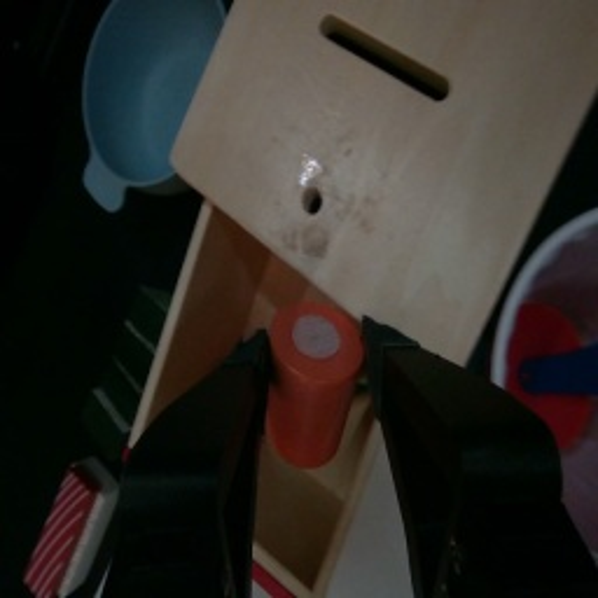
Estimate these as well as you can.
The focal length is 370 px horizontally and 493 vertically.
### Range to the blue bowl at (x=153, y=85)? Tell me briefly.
Somewhere near 29.3 centimetres.

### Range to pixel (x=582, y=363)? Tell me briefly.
Somewhere near 17.1 centimetres.

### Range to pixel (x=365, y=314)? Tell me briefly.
Somewhere near 14.6 centimetres.

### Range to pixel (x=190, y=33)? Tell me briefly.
Somewhere near 29.1 centimetres.

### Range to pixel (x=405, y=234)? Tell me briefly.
Somewhere near 14.6 centimetres.

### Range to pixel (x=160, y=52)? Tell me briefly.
Somewhere near 29.3 centimetres.

